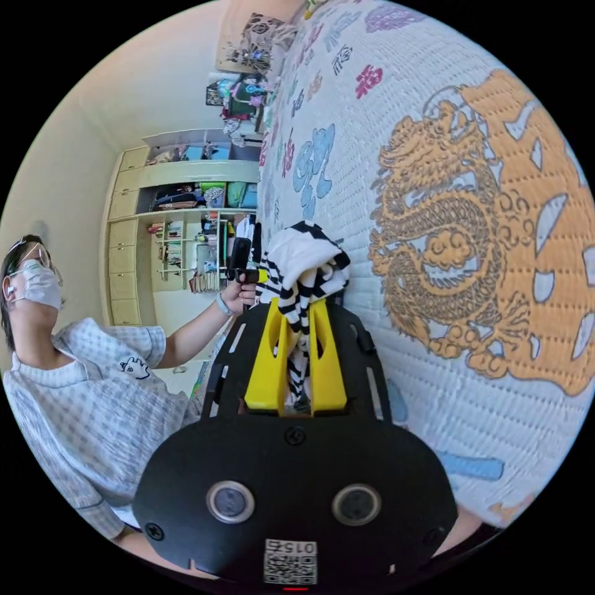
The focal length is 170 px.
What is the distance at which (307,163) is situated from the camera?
0.253m

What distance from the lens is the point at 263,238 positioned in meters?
0.769

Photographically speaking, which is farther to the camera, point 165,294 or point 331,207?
point 165,294

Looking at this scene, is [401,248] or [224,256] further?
[224,256]

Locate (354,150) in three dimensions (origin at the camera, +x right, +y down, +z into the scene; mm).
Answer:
(61, -163, 138)

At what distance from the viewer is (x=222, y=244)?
2579 mm

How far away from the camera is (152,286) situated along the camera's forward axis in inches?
102.66

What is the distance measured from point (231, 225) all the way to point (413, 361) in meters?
3.083

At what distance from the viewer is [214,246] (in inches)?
99.63

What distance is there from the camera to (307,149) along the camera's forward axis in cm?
24.4

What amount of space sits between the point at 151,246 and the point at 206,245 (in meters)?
1.151

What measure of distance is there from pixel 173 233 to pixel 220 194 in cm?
114.2

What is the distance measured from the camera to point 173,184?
205.2 cm

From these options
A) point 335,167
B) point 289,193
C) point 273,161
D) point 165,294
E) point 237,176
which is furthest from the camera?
point 165,294

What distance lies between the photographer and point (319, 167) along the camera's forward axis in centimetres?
21.4

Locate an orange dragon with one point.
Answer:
(471, 248)

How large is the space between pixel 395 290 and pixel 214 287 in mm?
2801

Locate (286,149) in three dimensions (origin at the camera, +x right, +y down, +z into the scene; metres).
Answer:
(-0.031, -0.410, 0.361)
